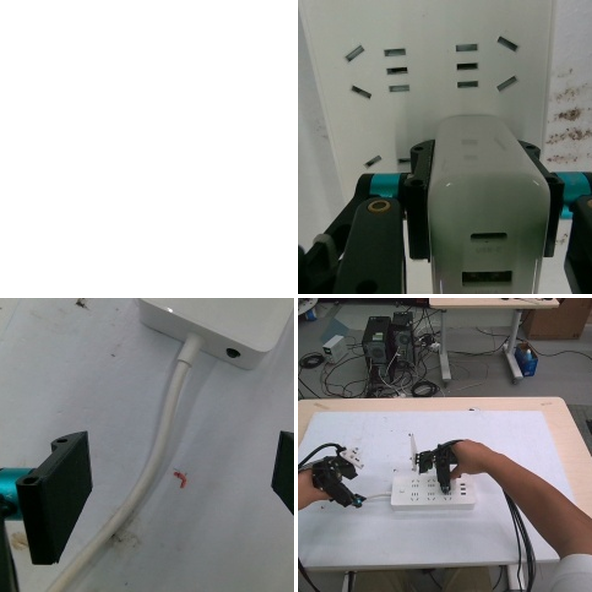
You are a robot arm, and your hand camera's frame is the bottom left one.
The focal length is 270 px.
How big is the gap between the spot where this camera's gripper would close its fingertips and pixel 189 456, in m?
0.061

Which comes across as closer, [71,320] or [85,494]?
[85,494]

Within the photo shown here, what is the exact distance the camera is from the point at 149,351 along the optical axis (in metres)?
0.178

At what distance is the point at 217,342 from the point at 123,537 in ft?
0.442

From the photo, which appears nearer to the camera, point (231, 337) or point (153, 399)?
point (231, 337)

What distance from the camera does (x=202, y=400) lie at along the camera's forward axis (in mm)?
173

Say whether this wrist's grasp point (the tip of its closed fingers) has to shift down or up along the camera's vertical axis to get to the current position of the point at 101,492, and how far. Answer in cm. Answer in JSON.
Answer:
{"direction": "down", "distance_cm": 2.4}

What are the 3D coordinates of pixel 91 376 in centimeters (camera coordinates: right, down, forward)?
(-3.7, -4.6, 18.1)

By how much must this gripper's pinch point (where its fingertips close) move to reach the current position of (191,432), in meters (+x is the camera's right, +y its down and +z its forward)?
(0.014, -0.016, 0.060)

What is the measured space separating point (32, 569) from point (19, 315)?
17.2cm

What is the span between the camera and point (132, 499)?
17.1 centimetres

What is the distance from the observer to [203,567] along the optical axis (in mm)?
169

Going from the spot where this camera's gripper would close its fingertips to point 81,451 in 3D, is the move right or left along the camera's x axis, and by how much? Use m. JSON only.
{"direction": "left", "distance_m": 0.039}

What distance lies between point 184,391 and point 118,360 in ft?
0.162

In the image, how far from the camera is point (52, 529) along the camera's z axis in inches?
2.97

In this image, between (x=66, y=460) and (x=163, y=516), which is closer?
(x=66, y=460)

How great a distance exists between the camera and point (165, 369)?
0.579 ft

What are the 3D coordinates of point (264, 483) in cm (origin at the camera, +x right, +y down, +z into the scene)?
(7.6, 2.5, 16.8)

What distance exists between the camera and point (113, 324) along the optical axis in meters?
0.181

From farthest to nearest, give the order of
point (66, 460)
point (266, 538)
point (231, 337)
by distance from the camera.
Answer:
1. point (266, 538)
2. point (231, 337)
3. point (66, 460)

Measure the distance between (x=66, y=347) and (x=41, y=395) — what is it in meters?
0.037

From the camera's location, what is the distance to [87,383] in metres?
0.181

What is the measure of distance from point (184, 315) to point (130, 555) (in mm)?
150

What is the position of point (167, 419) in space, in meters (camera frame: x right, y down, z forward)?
(0.013, -0.016, 0.166)

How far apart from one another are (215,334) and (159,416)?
2.34 inches

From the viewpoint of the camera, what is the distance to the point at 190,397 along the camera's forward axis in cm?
17.4

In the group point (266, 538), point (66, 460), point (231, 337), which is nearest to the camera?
point (66, 460)
